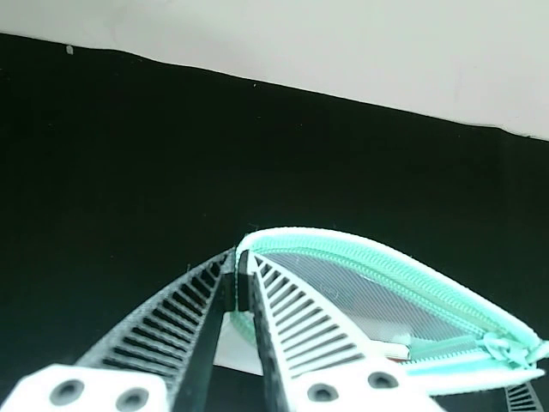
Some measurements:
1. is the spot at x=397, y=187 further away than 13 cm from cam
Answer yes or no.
yes
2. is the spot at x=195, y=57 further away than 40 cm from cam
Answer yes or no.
no
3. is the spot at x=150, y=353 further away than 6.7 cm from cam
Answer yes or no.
yes
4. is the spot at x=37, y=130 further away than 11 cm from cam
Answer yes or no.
yes
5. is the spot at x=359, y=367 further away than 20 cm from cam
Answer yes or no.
no
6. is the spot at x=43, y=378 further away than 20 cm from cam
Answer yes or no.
no
